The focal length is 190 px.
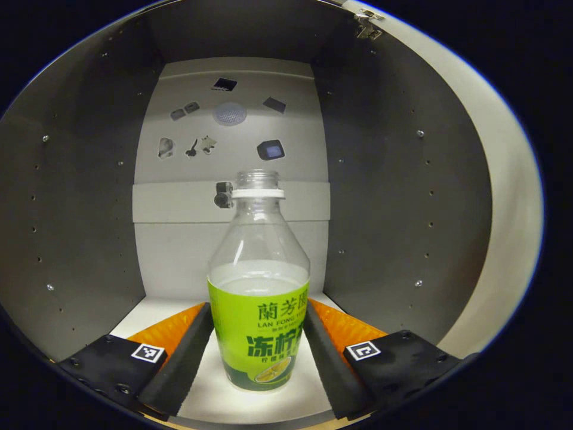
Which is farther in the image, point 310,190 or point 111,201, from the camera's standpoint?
point 310,190

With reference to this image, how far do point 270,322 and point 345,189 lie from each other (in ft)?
0.808

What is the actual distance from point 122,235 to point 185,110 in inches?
11.22

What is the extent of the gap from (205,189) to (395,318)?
34.3 centimetres

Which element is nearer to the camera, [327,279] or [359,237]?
[359,237]

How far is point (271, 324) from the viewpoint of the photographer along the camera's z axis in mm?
93

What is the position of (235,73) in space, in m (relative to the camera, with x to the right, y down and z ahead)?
(-0.094, -0.354, 0.298)

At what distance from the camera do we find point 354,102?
22.5cm

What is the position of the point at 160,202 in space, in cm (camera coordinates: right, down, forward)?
(-20.8, -2.5, 26.8)

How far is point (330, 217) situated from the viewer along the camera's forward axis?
338mm

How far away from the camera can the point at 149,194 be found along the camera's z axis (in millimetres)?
262

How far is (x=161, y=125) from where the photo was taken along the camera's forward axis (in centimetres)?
26.5

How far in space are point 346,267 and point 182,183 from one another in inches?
12.11

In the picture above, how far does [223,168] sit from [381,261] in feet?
0.937

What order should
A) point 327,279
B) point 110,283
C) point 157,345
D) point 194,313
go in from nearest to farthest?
point 157,345
point 194,313
point 110,283
point 327,279

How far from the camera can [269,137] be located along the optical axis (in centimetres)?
31.9

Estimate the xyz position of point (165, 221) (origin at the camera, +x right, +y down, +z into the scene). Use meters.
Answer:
(-0.201, 0.012, 0.272)

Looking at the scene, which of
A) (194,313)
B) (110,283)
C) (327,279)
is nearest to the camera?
(194,313)

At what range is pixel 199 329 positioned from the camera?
0.308ft

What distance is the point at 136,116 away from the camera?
223 mm

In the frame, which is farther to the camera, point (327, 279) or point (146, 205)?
point (327, 279)

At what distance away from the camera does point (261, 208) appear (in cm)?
11.4
